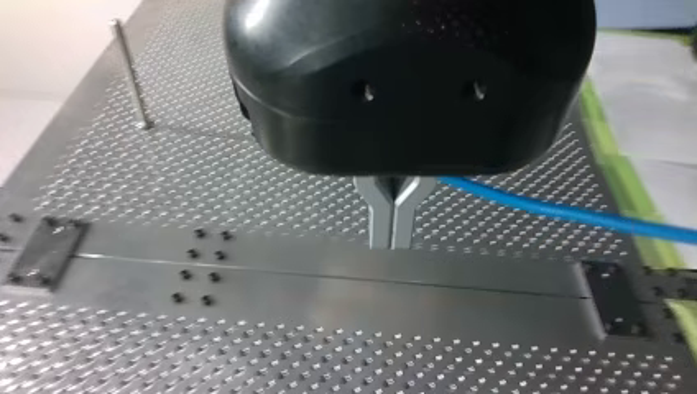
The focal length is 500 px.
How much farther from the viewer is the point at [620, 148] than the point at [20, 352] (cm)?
29.1 cm
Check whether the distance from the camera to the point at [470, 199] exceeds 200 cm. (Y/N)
N
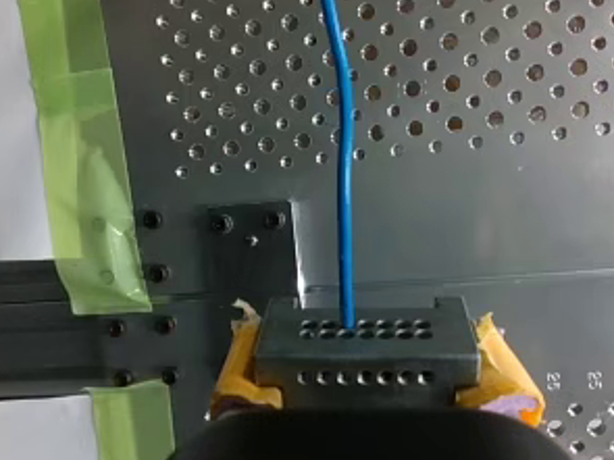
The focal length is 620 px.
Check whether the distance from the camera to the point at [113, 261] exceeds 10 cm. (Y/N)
Y
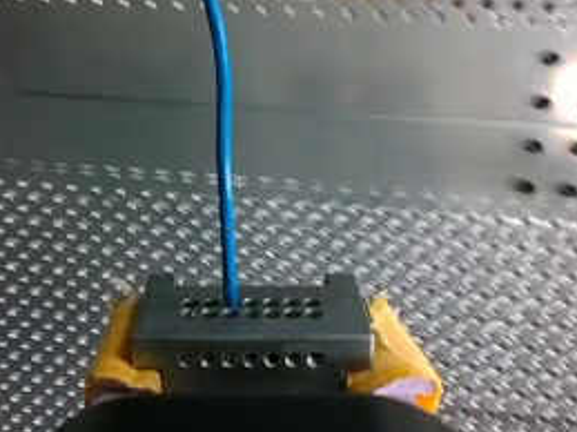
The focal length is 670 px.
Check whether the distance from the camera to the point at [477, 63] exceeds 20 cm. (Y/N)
Y
